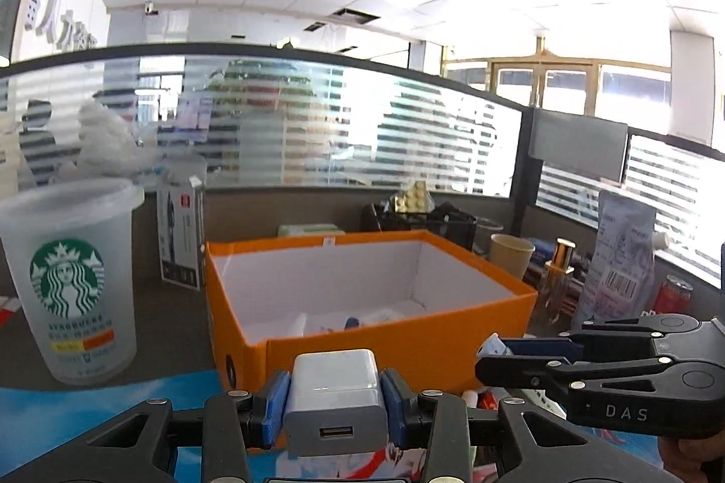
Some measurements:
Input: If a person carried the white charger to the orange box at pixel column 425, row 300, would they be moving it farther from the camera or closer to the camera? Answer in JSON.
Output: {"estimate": "farther"}
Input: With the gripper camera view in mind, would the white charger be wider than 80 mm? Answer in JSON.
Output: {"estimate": false}
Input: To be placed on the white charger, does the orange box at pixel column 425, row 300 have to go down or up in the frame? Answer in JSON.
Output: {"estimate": "down"}
